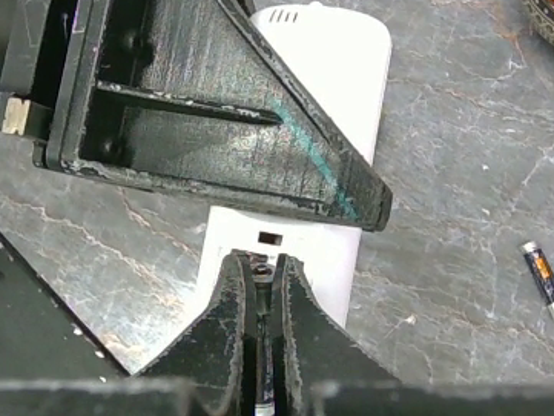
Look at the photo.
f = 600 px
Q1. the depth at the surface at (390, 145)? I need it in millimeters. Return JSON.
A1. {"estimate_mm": 351}

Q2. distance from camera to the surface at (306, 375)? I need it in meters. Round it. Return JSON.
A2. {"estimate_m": 0.08}

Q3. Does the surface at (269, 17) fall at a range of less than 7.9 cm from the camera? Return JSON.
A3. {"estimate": false}

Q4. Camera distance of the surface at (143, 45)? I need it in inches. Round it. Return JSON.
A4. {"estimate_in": 7}

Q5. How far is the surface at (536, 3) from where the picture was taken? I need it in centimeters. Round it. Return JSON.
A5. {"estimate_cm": 31}

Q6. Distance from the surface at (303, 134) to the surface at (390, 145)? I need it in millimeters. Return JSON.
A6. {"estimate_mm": 204}

